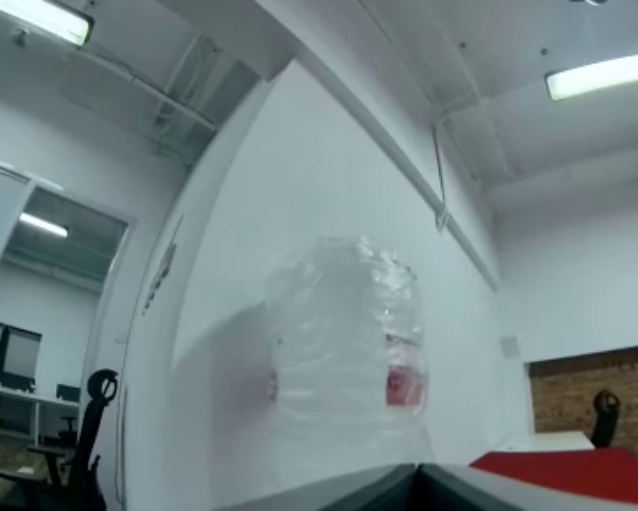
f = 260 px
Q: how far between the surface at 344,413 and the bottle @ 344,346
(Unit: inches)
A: 3.3 inches
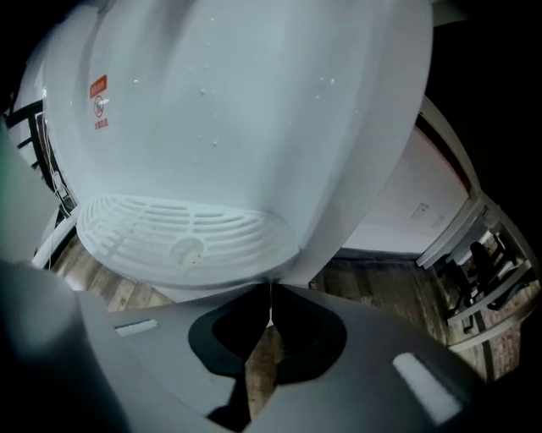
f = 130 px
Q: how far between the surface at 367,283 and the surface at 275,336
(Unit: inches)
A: 20.6 inches
